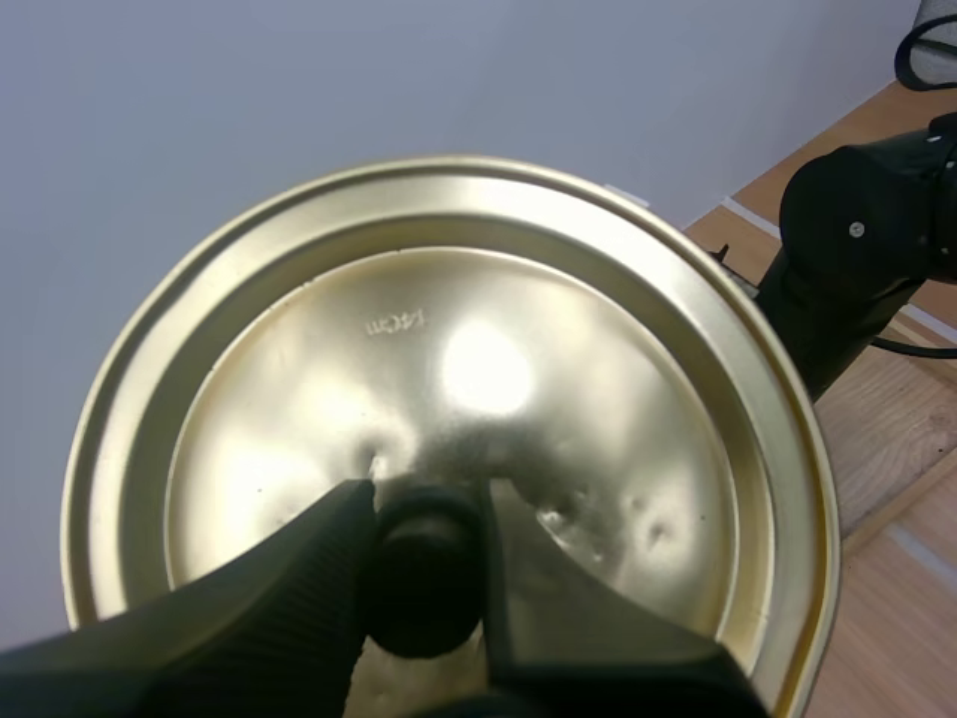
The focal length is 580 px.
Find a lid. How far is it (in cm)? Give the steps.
Pixel: (479, 344)
Edges: (103, 368), (825, 460)
Span in the image = √((825 − 103)² + (460 − 368)²) = 728 px
Physical span ≈ 15.7 cm
Distance from the camera = focal length × physical span ÷ span in the image = 580 × 15.7 ÷ 728 = 12.5 cm
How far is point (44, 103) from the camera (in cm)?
25.8
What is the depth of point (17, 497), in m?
0.376
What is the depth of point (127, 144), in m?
0.285
